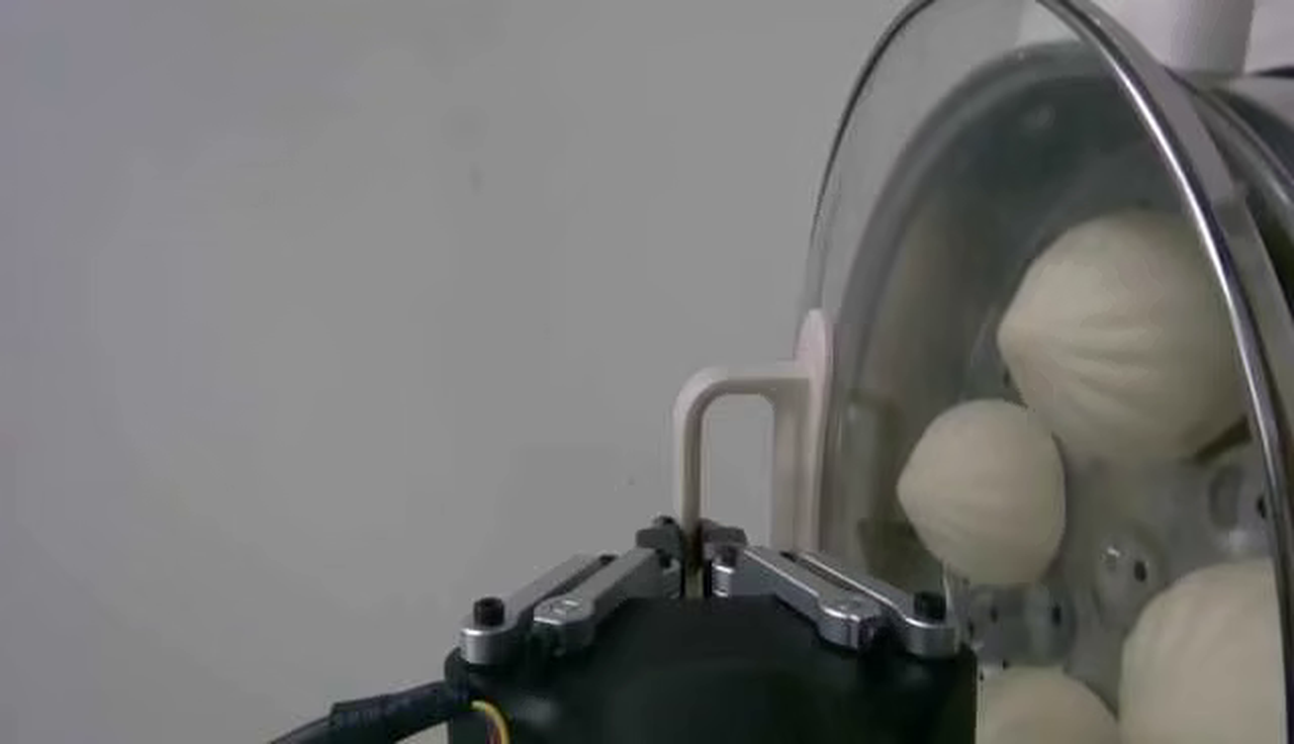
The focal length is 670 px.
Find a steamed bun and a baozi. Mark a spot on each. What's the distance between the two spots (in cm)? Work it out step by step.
Steamed bun: pixel (981, 482), depth ≈ 26.3 cm
Baozi: pixel (1202, 688), depth ≈ 14.1 cm
Difference across the image ≈ 2.8 cm
Depth difference = 26.3 - 14.1 = 12.2 cm
Total distance = √(difference across the image² + depth difference²) = √(2.8² + 12.2²) = 12.5 cm
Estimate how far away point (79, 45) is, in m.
0.513
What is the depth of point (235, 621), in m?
0.569
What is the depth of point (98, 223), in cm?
53.0
